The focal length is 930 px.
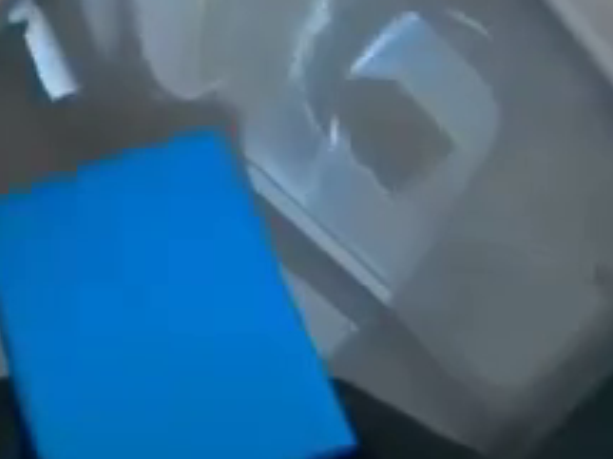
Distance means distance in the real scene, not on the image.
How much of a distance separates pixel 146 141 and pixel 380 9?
42 mm

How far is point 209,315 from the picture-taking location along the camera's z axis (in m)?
0.090

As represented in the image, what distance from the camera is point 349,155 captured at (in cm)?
15.7

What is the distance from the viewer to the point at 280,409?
8.8cm

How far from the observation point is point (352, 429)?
93 millimetres

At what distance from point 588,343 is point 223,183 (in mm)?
111

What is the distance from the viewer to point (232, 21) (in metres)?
0.144

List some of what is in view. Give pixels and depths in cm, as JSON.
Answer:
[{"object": "blue block", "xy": [158, 332], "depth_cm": 8.8}]

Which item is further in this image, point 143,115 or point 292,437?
point 143,115

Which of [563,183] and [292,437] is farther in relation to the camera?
[563,183]

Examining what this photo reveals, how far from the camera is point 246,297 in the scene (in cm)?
9.2

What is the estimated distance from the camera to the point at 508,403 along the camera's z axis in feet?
0.600

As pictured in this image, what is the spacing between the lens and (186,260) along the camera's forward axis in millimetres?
92

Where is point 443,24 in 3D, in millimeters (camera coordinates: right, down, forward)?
(20, -33, 158)

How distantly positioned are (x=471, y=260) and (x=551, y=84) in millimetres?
32

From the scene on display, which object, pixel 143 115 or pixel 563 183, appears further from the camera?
pixel 563 183

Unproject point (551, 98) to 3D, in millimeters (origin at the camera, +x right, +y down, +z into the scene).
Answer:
(39, -22, 169)

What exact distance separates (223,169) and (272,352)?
1.9cm
